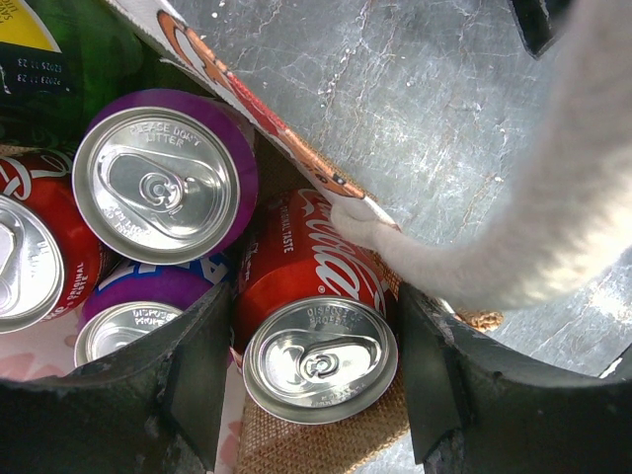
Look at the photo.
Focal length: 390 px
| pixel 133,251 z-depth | 136mm |
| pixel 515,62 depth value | 243mm |
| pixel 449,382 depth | 73mm |
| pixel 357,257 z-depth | 131mm |
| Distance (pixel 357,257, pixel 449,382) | 62mm |
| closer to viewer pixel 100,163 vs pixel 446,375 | pixel 446,375 |
